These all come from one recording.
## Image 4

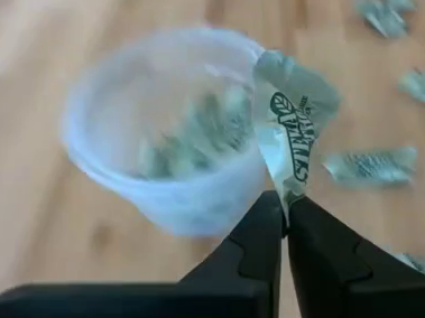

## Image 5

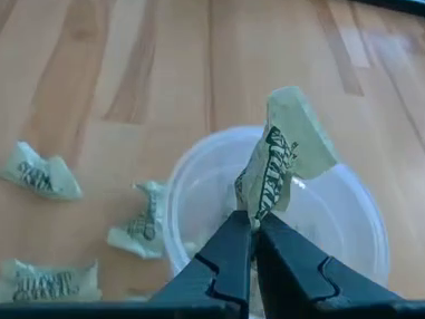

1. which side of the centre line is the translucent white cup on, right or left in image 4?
Left
